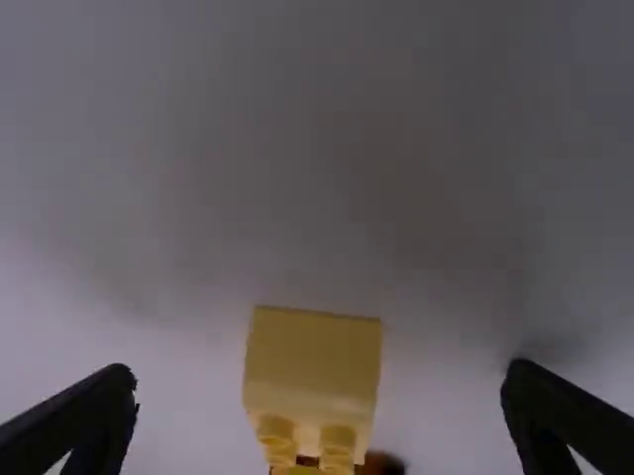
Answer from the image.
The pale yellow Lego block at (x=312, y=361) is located 0.7cm from the end effector's fingertips.
